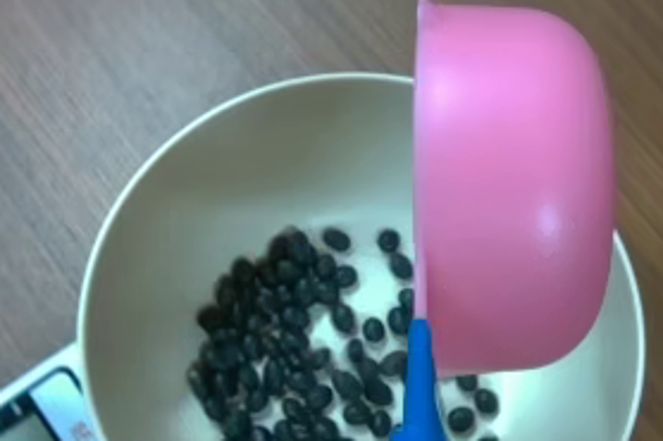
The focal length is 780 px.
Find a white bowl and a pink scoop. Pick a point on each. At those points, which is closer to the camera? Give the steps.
White bowl: at (289, 158), depth ≈ 27.3 cm
Pink scoop: at (511, 106), depth ≈ 12.7 cm
Depths: 12.7 < 27.3
Closer to the camera: pink scoop
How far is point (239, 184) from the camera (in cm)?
26.9
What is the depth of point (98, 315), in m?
0.225
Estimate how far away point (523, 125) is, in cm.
12.6
